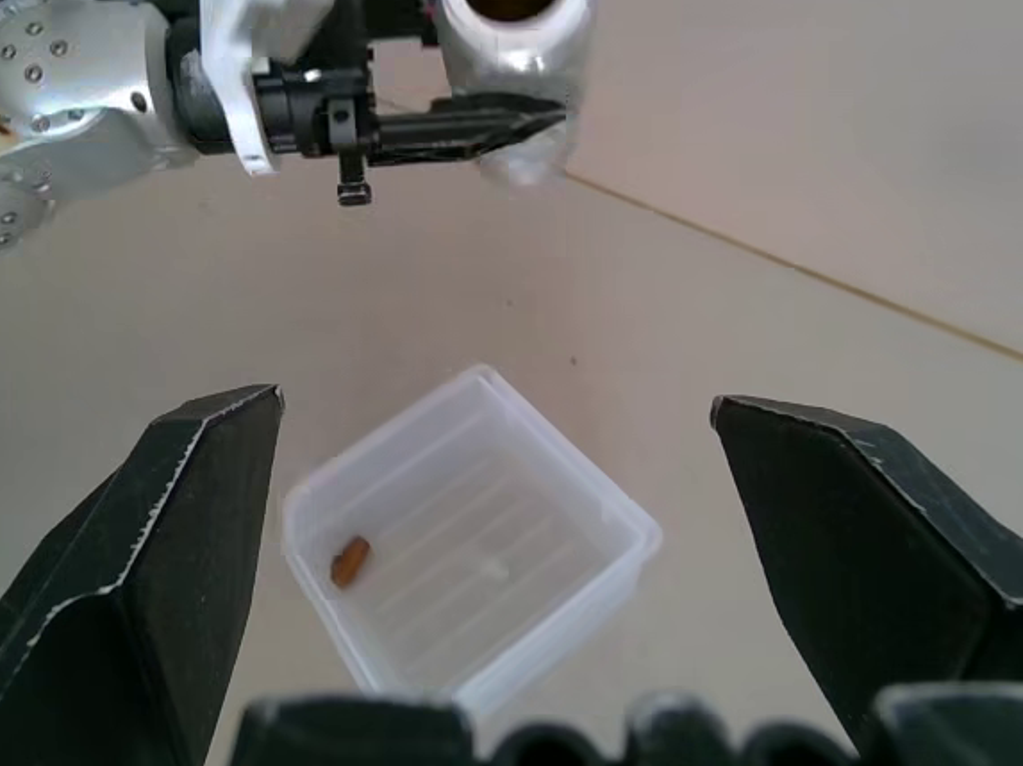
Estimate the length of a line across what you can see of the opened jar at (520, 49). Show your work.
Actual size ≈ 4.7 cm
Edge pixels: (439, 42), (587, 56)
Apparent size = √((587 - 439)² + (56 - 42)²) = 149 px
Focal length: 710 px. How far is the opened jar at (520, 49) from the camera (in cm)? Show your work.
Depth = focal length × actual size / apparent size = 710 × 4.7 / 149 = 22.4 cm
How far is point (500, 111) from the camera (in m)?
0.225
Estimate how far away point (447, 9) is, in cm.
21.4
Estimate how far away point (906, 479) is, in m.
0.069
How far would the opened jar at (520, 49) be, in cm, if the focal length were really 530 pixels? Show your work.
Depth = focal length × actual size / apparent size = 530 × 4.7 / 149 = 16.7 cm
